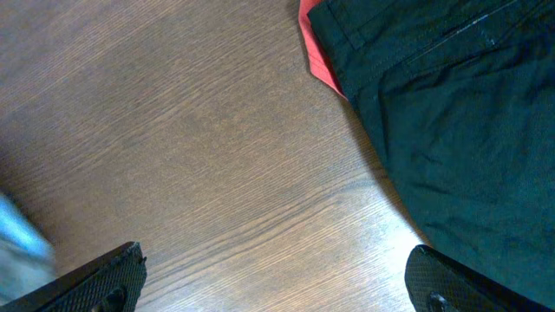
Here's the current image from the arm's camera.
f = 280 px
(1) How far is the black garment @ column 444, row 64 from where the picture was taken?
Solution: 10.1 in
(2) sideways offset the red-orange garment @ column 321, row 65 vs gripper
Solution: 1.8 in right
(3) Does the black garment @ column 444, row 64 appear on the left or right relative to the tool tip?
Solution: right
(4) I need the approach-axis distance from the fingertips to the red-orange garment @ column 321, row 65.
Solution: 9.2 in
